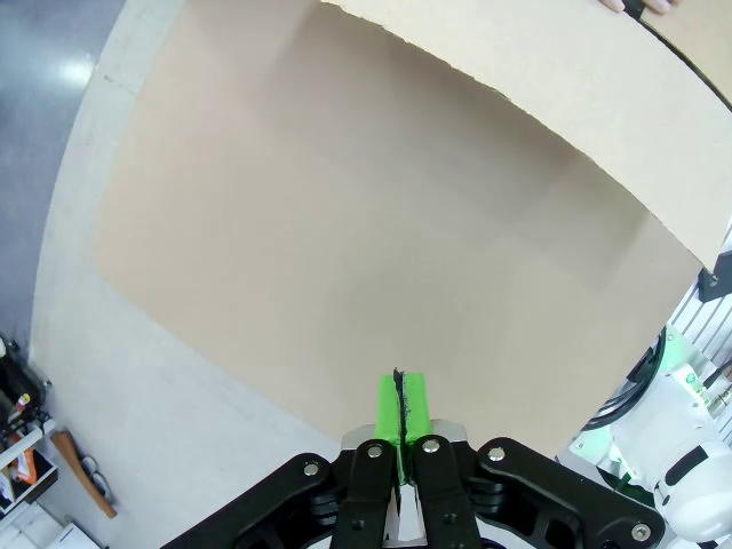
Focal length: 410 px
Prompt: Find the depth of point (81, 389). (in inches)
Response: 68.4 inches

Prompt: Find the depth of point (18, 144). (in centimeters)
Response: 148.3 centimeters

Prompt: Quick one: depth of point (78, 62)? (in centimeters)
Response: 131.4 centimeters

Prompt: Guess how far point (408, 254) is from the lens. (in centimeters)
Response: 37.3 centimeters

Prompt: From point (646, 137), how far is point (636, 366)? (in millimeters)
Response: 395 millimeters

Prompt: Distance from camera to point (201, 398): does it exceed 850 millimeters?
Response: Yes

